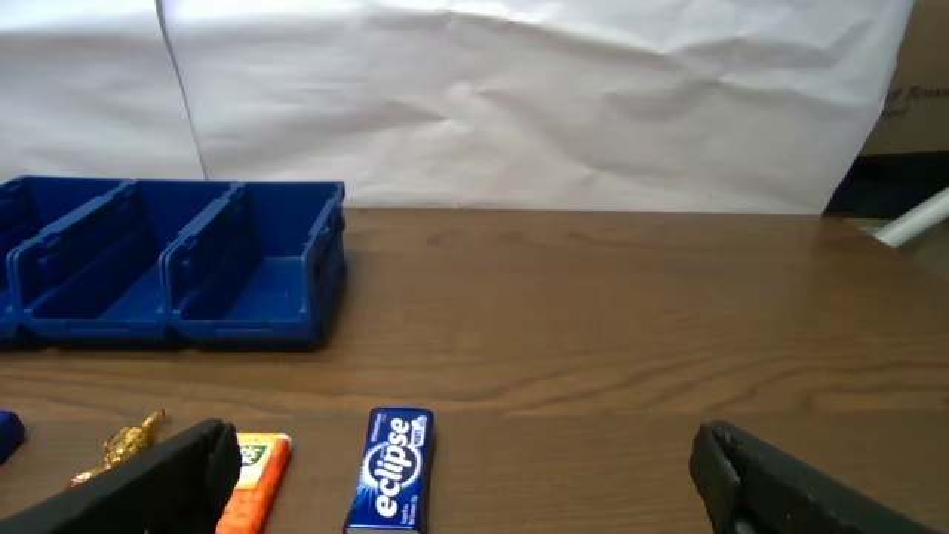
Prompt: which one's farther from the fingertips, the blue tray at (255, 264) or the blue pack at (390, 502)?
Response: blue tray

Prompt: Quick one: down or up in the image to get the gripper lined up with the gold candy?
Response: down

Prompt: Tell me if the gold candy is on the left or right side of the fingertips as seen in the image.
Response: left

